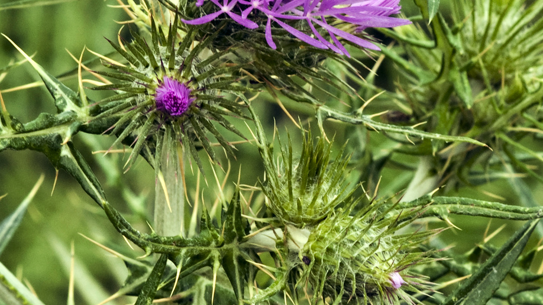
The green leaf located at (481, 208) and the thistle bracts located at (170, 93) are 0.051 meters apart.
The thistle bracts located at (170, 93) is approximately 0.024 meters in width.
